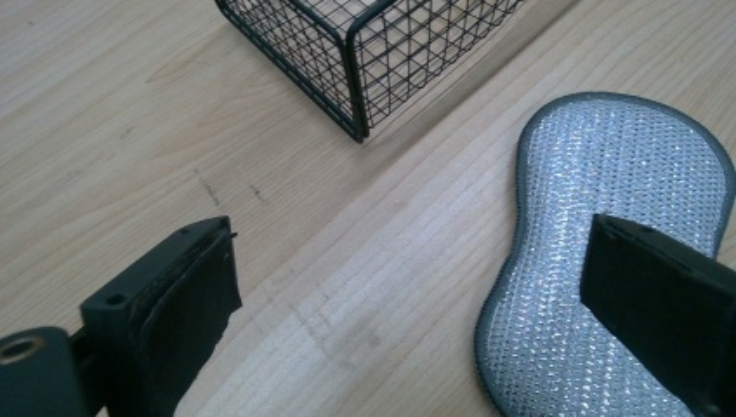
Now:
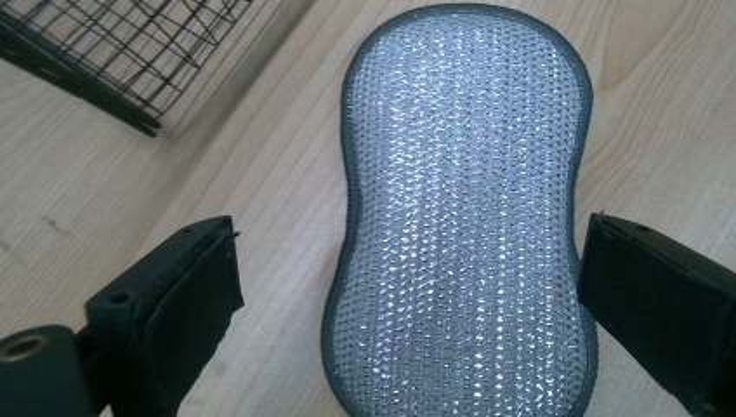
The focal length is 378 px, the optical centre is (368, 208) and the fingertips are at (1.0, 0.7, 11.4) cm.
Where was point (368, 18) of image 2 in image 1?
[541, 92]
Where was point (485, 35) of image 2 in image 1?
[648, 120]
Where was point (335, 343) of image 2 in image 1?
[490, 338]
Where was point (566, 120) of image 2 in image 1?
[714, 198]
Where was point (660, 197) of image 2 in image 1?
out of view
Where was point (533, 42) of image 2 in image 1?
[688, 133]
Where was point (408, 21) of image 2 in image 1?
[582, 99]
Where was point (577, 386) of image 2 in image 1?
out of view
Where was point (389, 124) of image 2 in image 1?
[560, 171]
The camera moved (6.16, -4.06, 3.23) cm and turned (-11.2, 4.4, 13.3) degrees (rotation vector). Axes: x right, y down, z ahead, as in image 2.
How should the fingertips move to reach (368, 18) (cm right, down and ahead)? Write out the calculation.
Match in image 1: (541, 92)
Lens distortion: small
With the camera's turn undone = (541, 92) rotated by (11.2, -4.4, -13.3) degrees = (480, -27)
Shift in x = 480 - 368 = 112 px
Pixels from centre = 480 - 368 = 112 px
Depth = (focal length * move right - pixels from centre * move ahead) / shift = (378 * 6.16 - 112 * 3.23) / 112 = (2328.48 - 361.76) / 112 = 1966.72 / 112 = 17.6 cm
Right of the camera = (x - centre x) * depth / focal length = (368 - 368) * 17.6 / 378 = 0.0 cm
Down from the camera = (y - centre y) * depth / focal length = (18 - 208) * 17.6 / 378 = -8.8 cm
Offset = (right, down, depth) - fingertips = (0.0, -8.8, 17.6) - (1.0, 0.7, 11.4) = (-1.0, -9.5, 6.2) cm
Between the fingers? no
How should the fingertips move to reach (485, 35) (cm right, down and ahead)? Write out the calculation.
Match in image 1: (648, 120)
Lens distortion: small
With the camera's turn undone = (648, 120) rotated by (11.2, -4.4, -13.3) degrees = (590, -18)
Shift in x = 590 - 485 = 105 px
Pixels from centre = 590 - 368 = 222 px
Depth = (focal length * move right - pixels from centre * move ahead) / shift = (378 * 6.16 - 222 * 3.23) / 105 = (2328.48 - 717.06) / 105 = 1611.42 / 105 = 15.3 cm
Right of the camera = (x - centre x) * depth / focal length = (485 - 368) * 15.3 / 378 = 4.7 cm
Down from the camera = (y - centre y) * depth / focal length = (35 - 208) * 15.3 / 378 = -7.0 cm
Offset = (right, down, depth) - fingertips = (4.7, -7.0, 15.3) - (1.0, 0.7, 11.4) = (3.7, -7.7, 3.9) cm
Between the fingers? no
